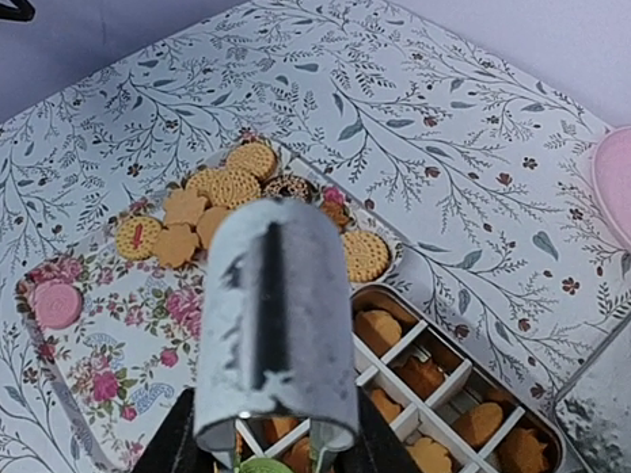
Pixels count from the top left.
How much lateral travel brings the tool tip in line with the floral tray at <120, 366>, in centimeters? A rough figure will do. Say it as you would aloud.
Twelve centimetres left.
Along the direction of approach, how far does the floral tray at <120, 366> lie ahead of the tips, in centimeters? A rough figure will do. Say it as you would aloud.
Seventeen centimetres.
